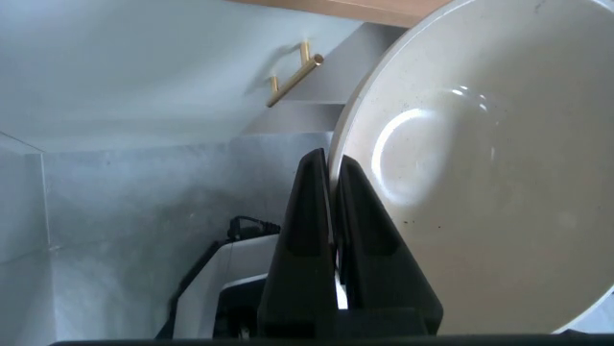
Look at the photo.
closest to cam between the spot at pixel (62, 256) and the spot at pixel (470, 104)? the spot at pixel (470, 104)
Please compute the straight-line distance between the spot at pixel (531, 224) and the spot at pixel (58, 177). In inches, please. About 34.3 inches.
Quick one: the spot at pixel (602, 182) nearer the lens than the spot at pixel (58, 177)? yes
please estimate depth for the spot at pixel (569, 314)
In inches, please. That's 5.7 inches.
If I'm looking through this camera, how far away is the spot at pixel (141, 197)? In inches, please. Depth: 30.8 inches.
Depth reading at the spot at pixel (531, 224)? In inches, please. 6.5 inches from the camera.
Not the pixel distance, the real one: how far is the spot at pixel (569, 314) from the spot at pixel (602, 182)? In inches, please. Best guess: 2.6 inches.
